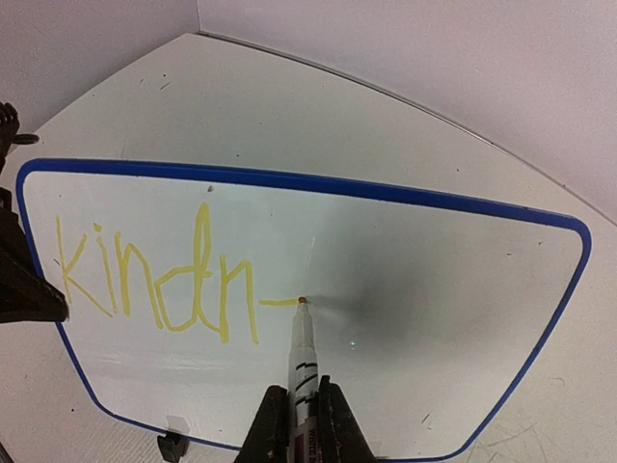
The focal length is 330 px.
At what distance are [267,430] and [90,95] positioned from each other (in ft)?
2.15

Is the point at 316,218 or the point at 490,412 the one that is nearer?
the point at 316,218

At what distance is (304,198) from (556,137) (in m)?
0.51

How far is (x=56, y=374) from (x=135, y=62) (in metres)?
0.59

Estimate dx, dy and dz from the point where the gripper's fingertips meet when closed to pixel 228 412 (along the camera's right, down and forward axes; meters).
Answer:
(-0.048, 0.064, 0.095)

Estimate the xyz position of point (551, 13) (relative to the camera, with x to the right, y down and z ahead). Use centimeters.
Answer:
(34.3, -29.9, 29.4)

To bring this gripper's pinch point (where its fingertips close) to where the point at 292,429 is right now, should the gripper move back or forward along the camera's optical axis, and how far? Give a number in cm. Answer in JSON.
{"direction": "back", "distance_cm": 2.1}

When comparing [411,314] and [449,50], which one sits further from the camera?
[449,50]

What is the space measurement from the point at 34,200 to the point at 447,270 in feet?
0.66

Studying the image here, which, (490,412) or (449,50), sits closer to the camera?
(490,412)

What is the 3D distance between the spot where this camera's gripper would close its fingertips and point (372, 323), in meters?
0.06

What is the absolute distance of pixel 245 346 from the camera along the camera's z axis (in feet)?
0.52

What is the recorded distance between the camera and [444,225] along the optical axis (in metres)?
0.12

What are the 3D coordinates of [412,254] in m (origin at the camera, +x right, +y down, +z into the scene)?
(0.044, 0.008, 0.128)

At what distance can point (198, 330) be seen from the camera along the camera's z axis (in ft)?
0.51

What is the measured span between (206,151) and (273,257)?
0.32 meters

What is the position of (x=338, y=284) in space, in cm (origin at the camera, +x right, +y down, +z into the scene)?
(1.6, 2.1, 13.6)

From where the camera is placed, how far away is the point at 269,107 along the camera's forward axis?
471 mm

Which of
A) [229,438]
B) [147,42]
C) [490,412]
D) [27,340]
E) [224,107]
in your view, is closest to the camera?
[490,412]

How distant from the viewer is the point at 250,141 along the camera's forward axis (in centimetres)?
42.6

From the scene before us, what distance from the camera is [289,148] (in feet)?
1.39

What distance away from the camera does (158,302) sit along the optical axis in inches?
5.92

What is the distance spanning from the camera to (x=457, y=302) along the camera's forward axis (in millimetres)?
137

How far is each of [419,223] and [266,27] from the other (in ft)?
2.08

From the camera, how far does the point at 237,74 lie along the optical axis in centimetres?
52.4

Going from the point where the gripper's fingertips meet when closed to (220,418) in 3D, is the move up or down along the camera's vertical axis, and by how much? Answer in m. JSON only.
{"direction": "down", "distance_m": 0.072}

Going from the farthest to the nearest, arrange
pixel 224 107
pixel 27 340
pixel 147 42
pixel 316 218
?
pixel 147 42 > pixel 224 107 > pixel 27 340 > pixel 316 218
